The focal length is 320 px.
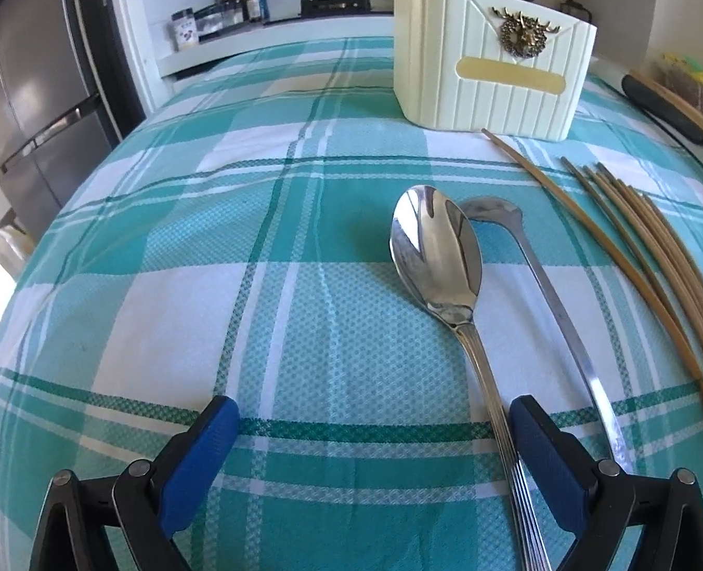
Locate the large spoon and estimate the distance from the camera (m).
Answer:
(439, 255), 0.130 m

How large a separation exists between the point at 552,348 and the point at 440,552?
9.2 cm

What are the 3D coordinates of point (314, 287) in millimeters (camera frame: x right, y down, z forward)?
(-16, 1, 142)

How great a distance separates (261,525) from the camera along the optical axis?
83 millimetres

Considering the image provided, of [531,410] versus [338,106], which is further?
[338,106]

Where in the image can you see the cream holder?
[494, 69]

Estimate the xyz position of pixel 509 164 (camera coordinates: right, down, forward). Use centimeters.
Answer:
(11.0, -8.8, 19.8)

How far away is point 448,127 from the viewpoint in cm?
22.8

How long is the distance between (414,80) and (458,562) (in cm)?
28.4

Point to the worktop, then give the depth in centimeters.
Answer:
[166, 287], 15.0 centimeters

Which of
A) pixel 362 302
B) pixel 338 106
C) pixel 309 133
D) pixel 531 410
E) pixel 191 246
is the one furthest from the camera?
pixel 338 106

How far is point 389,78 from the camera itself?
0.329m

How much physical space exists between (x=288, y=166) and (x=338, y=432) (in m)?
0.173

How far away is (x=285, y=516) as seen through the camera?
85 mm

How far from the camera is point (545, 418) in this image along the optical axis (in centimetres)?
8.0

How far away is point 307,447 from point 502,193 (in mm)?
175

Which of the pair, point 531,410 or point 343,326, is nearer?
point 531,410

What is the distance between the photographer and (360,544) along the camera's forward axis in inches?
3.06

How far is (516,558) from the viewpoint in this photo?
2.63 inches

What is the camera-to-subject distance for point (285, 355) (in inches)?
4.84
